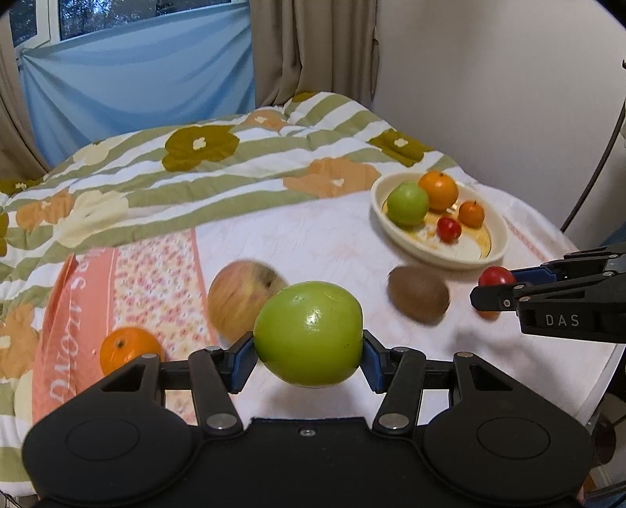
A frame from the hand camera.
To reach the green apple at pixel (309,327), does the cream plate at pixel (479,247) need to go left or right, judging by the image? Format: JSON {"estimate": "left"}
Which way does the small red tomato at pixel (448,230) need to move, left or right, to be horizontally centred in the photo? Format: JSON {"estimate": "left"}
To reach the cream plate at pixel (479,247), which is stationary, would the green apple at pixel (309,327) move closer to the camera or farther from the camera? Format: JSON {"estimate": "farther"}
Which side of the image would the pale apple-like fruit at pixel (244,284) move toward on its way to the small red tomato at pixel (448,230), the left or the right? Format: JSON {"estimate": "right"}
